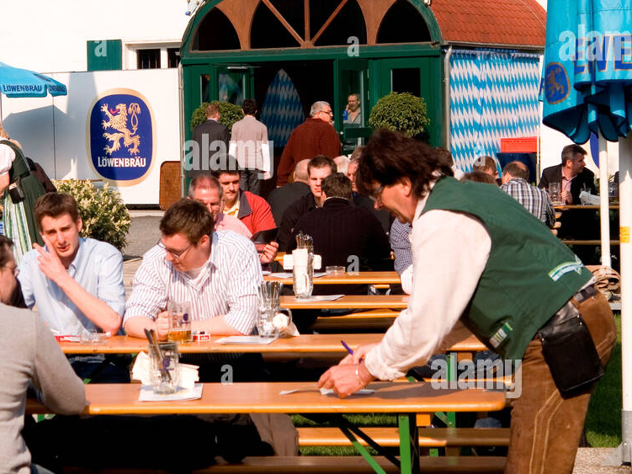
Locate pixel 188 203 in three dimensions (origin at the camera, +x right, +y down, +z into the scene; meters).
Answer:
(-0.59, -0.16, 6.22)

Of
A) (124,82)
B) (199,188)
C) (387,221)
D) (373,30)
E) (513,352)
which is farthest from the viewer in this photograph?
(124,82)

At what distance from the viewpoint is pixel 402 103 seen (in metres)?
16.8

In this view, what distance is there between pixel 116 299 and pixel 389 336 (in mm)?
2486

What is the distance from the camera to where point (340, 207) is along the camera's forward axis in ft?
29.2

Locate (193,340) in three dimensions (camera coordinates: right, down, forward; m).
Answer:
(-0.55, 0.46, 5.99)

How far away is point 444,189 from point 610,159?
36.7 ft

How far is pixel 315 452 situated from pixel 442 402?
283cm

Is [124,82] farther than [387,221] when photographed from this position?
Yes

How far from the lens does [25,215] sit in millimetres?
13546

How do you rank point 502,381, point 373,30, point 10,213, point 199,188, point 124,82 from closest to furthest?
1. point 502,381
2. point 199,188
3. point 10,213
4. point 373,30
5. point 124,82

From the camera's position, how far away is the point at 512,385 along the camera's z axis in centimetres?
473

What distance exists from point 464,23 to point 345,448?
1151cm

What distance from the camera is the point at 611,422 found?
25.9 feet

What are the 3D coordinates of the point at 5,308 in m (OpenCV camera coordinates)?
(-0.98, 0.23, 4.20)

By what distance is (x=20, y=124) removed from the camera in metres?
21.4

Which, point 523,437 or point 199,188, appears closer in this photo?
point 523,437

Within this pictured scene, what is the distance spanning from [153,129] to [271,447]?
49.8 feet

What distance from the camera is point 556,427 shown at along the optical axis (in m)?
4.49

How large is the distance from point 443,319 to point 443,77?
13.0 metres

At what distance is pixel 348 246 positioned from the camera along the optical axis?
887 centimetres

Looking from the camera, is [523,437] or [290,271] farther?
[290,271]

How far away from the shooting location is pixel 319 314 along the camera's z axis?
852 cm
